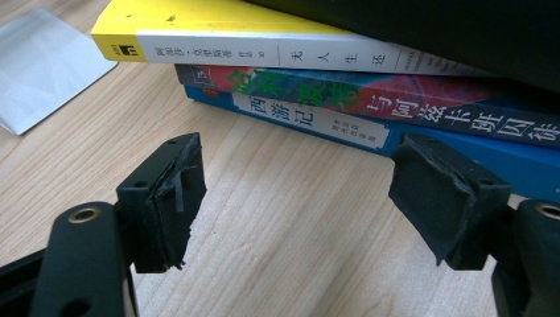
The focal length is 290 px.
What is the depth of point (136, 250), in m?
0.072
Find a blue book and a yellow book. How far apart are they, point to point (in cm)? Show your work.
Blue book: at (526, 164), depth ≈ 11.5 cm
Yellow book: at (213, 32), depth ≈ 11.3 cm
Gap across the image ≈ 13.7 cm
Depth gap = 11.5 - 11.3 = 0.2 cm
Total distance = √(gap across the image² + depth gap²) = √(13.7² + 0.2²) = 13.7 cm
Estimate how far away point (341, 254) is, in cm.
12.9
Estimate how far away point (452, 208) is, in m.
0.076
